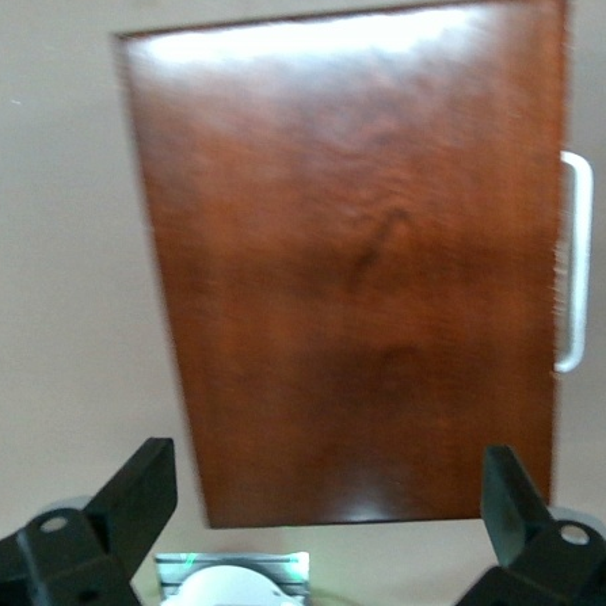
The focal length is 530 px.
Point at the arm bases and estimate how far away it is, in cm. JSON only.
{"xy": [236, 587], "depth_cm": 60.9}
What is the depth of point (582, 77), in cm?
48.4
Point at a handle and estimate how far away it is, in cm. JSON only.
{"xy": [575, 260], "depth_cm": 53.2}
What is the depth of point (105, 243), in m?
0.550
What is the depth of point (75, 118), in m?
0.516
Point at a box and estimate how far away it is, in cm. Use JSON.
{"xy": [355, 266], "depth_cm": 33.0}
